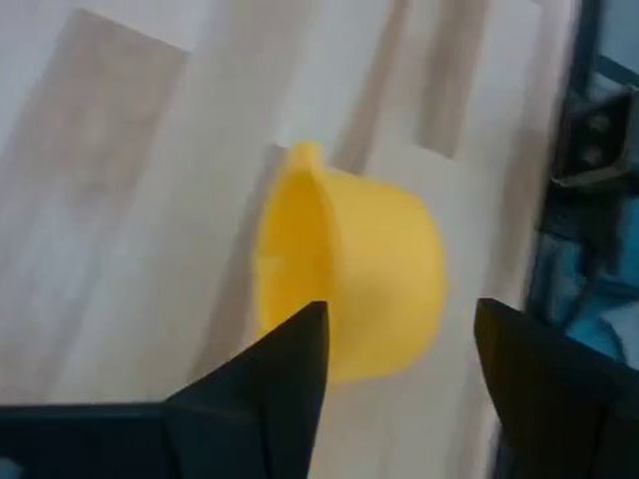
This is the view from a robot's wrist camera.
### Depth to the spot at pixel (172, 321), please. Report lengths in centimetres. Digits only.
18

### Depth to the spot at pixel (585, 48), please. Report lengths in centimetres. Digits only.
24

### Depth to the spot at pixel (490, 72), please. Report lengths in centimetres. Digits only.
22

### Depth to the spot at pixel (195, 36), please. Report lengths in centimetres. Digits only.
19

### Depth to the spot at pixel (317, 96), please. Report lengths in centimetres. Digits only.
20

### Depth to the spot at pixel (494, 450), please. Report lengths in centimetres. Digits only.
19

